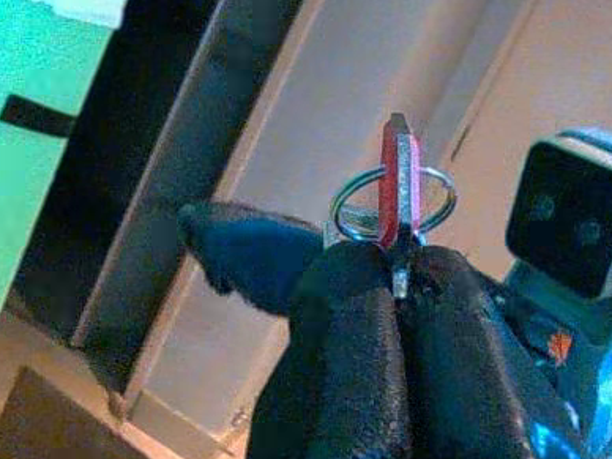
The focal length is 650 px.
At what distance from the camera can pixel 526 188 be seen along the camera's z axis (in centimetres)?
19.6

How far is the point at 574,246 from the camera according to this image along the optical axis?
183 millimetres

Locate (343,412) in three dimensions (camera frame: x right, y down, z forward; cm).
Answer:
(0.4, 1.8, 6.2)

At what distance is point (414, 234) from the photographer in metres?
0.089

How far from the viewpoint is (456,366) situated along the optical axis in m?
0.067

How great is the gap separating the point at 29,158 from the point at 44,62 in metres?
0.063

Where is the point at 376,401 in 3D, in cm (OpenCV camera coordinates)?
(0.7, 1.7, 6.3)

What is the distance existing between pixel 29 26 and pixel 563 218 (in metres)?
0.282

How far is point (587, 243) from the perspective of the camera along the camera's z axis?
0.588 feet

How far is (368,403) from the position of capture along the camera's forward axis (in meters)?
0.063

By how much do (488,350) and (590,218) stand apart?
0.127 m

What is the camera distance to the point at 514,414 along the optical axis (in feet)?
0.199

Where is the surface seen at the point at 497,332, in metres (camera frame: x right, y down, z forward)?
(0.022, 0.012, 0.072)

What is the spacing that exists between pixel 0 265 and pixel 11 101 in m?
0.121

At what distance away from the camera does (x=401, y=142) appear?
9.4cm

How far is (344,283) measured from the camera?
0.079 meters
